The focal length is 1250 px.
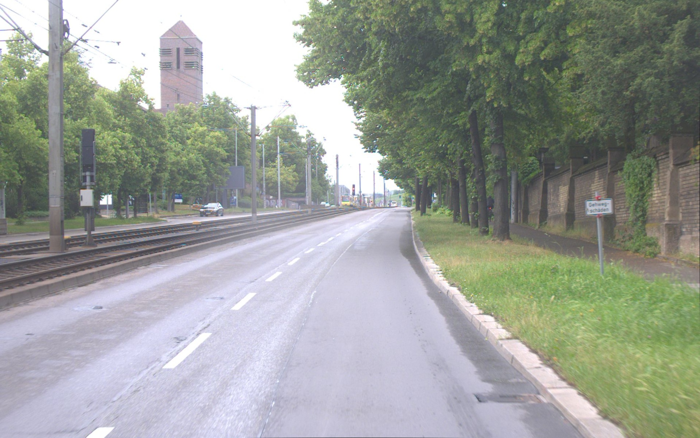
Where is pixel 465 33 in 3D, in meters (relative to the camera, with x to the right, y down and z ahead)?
(3.04, -4.64, 32.24)

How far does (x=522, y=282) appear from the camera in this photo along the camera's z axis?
17.4 m

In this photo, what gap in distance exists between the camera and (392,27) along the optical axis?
3393cm

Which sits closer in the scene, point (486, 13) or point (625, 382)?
point (625, 382)

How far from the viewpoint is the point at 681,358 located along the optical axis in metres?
9.65

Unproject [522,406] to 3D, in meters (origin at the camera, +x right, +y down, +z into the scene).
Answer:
(1.30, 1.42, 9.29)

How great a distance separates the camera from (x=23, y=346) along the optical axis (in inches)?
508

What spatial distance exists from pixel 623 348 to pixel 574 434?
2.25 metres

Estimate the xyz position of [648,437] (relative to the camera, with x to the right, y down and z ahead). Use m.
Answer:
(1.76, 1.30, 7.33)

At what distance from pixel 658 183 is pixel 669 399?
23.8 m

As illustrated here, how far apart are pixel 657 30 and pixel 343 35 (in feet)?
42.4

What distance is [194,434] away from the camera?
27.1 feet

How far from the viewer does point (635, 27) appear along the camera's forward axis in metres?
25.9

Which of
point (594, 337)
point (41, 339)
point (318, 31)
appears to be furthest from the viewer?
point (318, 31)

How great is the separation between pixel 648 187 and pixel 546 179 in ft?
93.2

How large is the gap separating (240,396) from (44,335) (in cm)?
506

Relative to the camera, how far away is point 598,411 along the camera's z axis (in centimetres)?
857

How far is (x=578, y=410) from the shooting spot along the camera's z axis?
8.67 metres

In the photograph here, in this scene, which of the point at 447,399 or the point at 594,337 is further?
the point at 594,337

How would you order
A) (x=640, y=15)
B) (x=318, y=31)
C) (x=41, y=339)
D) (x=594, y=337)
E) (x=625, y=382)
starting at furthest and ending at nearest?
(x=318, y=31) → (x=640, y=15) → (x=41, y=339) → (x=594, y=337) → (x=625, y=382)

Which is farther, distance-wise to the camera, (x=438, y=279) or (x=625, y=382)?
(x=438, y=279)

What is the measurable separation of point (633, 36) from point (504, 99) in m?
9.08

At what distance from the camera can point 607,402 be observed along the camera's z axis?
8.61 m
